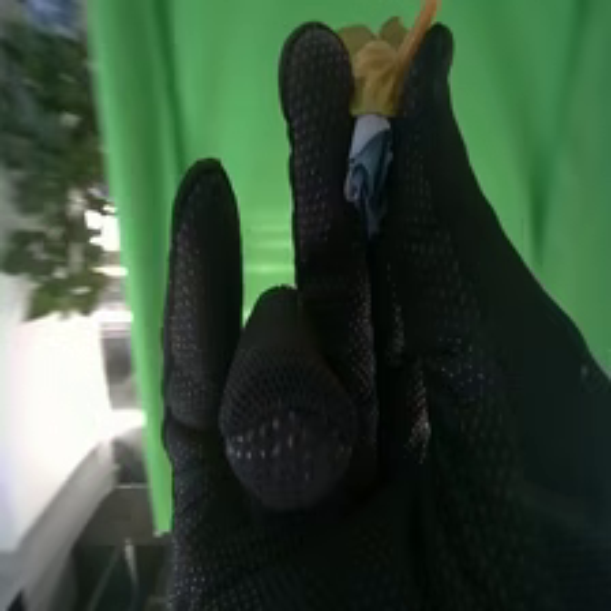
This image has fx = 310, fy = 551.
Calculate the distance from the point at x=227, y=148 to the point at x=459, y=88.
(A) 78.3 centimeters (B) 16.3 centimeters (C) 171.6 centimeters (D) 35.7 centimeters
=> (A)
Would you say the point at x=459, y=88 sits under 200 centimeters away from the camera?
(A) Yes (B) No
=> (A)
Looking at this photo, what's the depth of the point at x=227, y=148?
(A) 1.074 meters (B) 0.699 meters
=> (A)
